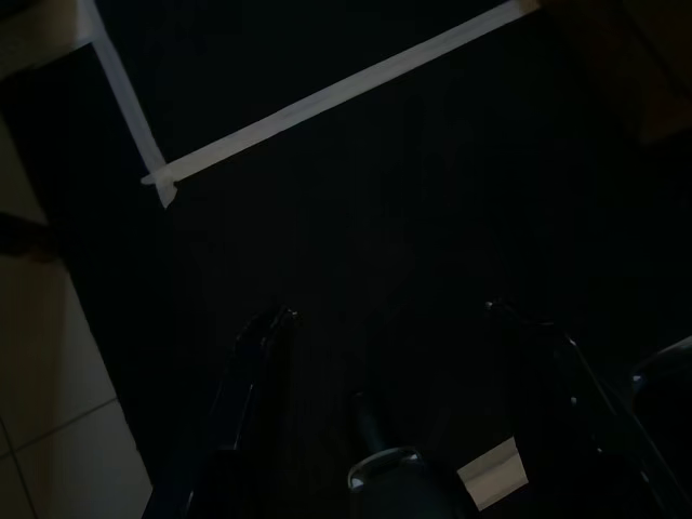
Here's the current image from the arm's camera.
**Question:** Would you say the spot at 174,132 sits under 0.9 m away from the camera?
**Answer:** Yes

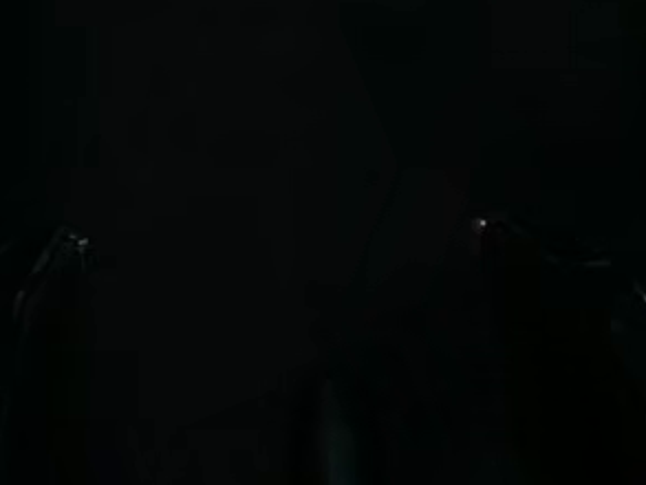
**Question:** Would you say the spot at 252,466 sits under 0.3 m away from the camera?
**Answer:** No

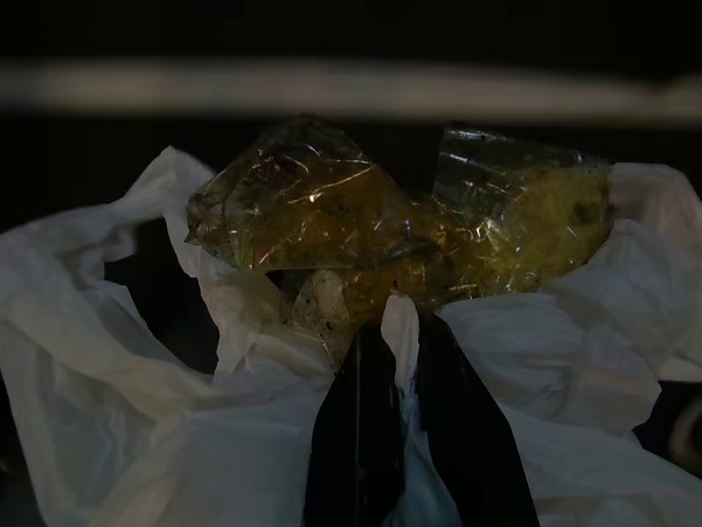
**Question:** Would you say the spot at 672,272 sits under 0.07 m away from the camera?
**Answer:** No

